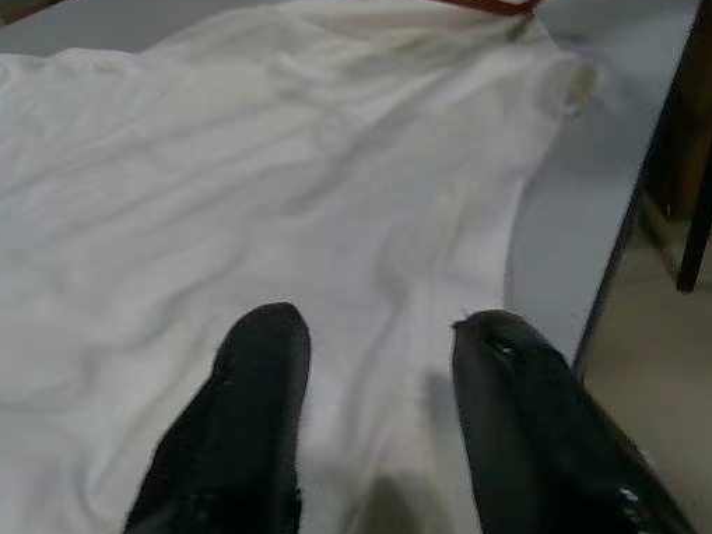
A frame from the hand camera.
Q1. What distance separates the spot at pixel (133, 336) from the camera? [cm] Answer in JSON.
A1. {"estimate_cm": 16.7}

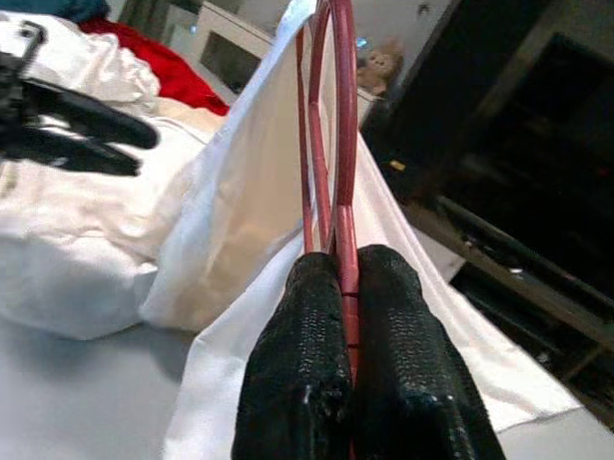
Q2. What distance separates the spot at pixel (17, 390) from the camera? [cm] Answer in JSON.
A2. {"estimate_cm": 24.8}

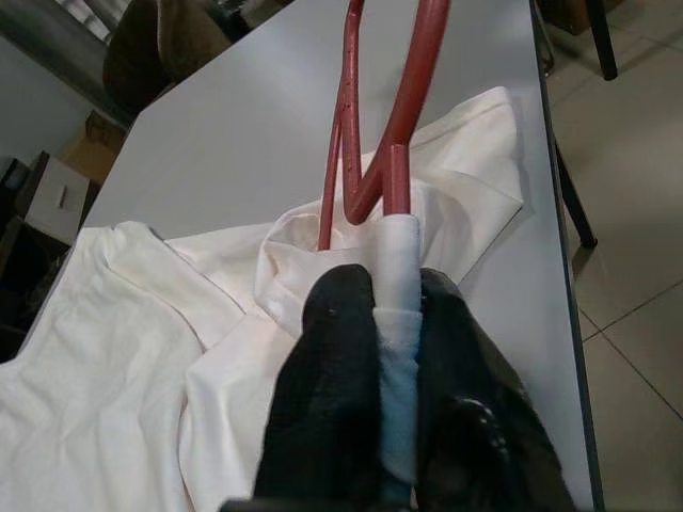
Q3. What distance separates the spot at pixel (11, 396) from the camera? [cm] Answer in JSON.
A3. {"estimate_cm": 52.7}

